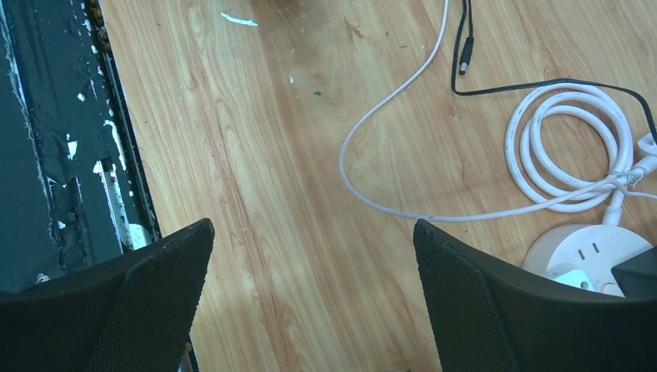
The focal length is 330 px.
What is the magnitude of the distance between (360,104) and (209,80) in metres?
0.129

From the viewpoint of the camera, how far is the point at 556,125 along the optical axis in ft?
0.947

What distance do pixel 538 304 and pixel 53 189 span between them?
0.324 meters

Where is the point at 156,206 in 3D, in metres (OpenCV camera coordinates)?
(-0.135, 0.018, 0.265)

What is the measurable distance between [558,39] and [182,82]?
0.336 meters

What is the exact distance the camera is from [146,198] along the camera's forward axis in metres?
0.267

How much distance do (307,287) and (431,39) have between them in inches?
9.39

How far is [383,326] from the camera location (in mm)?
260

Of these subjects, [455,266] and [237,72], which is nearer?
[455,266]

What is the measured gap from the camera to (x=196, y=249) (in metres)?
0.129

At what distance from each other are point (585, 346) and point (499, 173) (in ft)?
0.828

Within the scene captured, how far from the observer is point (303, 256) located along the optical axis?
264 mm

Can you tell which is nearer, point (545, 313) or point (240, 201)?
point (545, 313)

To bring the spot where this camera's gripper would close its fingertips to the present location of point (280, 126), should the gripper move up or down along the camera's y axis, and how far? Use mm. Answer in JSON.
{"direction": "up", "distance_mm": 67}

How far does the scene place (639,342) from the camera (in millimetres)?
46

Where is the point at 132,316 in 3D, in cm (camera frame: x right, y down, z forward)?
(-5.1, 3.5, 8.7)

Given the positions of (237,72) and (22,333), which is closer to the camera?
(22,333)

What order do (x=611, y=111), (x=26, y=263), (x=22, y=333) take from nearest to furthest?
(x=22, y=333), (x=26, y=263), (x=611, y=111)

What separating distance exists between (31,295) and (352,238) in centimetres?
22.0

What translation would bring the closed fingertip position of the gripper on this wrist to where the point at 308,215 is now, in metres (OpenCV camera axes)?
(-0.007, 0.005, 0.120)

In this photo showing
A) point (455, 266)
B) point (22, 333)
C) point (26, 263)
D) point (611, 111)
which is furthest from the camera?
point (611, 111)

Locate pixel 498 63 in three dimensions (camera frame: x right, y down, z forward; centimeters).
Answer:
(15.4, -10.8, 29.4)

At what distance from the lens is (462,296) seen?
0.096 m

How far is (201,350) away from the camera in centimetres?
25.2

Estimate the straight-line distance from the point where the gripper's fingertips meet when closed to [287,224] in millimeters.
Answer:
121

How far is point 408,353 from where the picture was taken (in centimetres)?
25.8

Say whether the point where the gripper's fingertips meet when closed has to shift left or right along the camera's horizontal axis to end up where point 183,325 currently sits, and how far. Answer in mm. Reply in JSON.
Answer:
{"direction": "left", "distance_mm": 45}
